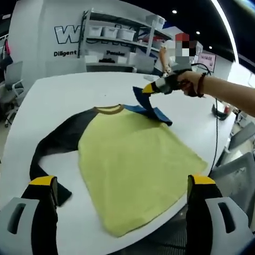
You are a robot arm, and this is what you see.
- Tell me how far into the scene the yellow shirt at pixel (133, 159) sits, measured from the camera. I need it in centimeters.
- 29.3cm
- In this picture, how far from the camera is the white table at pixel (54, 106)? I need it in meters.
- 0.424m
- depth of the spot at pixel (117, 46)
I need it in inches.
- 93.3in
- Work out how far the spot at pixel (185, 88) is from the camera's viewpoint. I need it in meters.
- 0.285m
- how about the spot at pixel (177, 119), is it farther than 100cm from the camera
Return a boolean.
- False
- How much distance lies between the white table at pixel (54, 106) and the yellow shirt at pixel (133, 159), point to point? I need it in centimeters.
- 41.3cm
